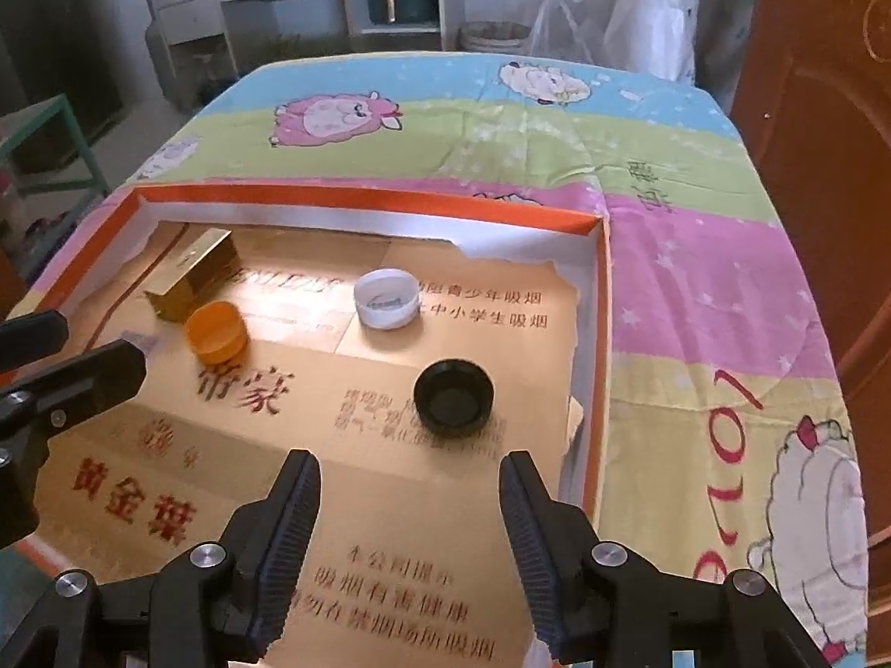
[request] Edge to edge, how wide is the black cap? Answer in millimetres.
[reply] 30mm
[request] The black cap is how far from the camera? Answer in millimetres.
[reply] 185mm
